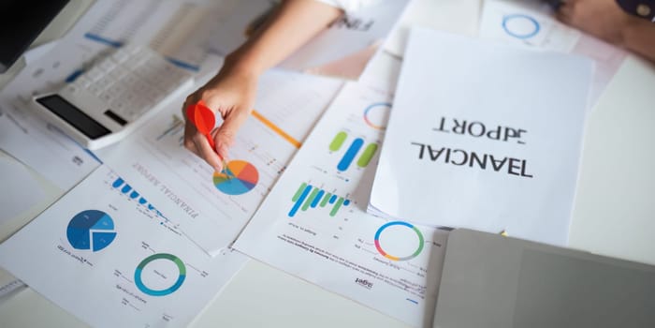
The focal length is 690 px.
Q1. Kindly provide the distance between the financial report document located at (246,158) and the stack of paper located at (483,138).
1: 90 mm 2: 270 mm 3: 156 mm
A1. 2

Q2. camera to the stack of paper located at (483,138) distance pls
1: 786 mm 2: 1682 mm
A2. 1

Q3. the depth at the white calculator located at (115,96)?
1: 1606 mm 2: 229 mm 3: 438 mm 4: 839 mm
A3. 4

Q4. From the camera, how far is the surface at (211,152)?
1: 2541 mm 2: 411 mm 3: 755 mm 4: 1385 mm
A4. 3

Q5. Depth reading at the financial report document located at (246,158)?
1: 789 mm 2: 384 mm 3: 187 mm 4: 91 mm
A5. 1

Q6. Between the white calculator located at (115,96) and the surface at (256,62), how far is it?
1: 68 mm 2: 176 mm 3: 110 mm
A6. 2

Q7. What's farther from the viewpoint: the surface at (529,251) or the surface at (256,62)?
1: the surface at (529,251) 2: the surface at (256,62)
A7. 2

